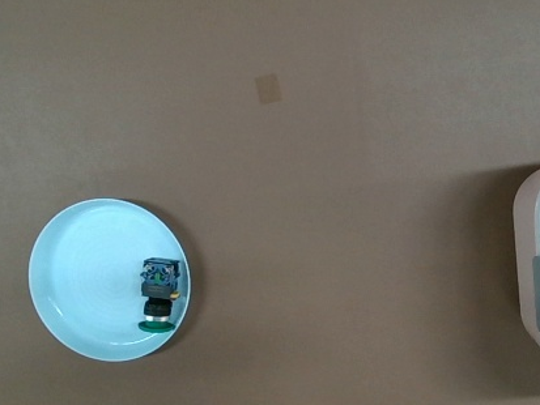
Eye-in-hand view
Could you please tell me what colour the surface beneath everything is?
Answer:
The surface is brown.
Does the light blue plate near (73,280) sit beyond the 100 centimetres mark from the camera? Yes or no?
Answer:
no
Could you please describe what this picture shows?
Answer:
A round, pale blue plate holding a small push-button-like component sits on a brown surface, with part of a light-coloured object with rounded corners at the right edge.
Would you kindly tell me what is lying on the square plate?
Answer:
The plate is round; a small electrical-looking component is on it.
